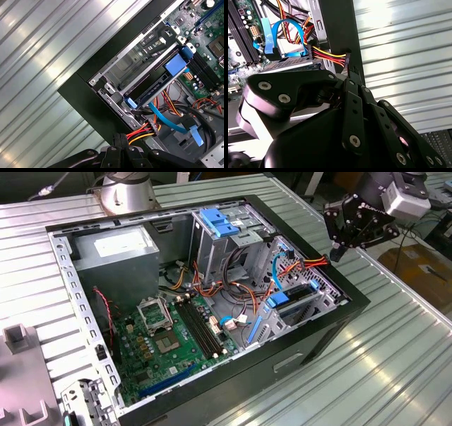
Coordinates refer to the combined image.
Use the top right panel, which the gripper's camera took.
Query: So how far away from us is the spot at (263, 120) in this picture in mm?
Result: In camera coordinates, the spot at (263, 120) has a depth of 68 mm.
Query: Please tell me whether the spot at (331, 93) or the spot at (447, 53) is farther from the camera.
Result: Comparing the spot at (331, 93) with the spot at (447, 53), the object at greater depth is the spot at (447, 53).
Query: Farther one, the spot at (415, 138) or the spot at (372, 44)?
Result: Measured from the camera, the farther of the spot at (415, 138) and the spot at (372, 44) is the spot at (372, 44).
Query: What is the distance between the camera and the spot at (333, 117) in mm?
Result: From the viewpoint of this photo, the spot at (333, 117) is 83 mm away.
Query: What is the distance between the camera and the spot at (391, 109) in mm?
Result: Along the camera's viewing axis, the spot at (391, 109) is 116 mm out.
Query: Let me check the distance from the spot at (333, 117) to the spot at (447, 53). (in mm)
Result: The distance separating the spot at (333, 117) and the spot at (447, 53) is roughly 404 mm.
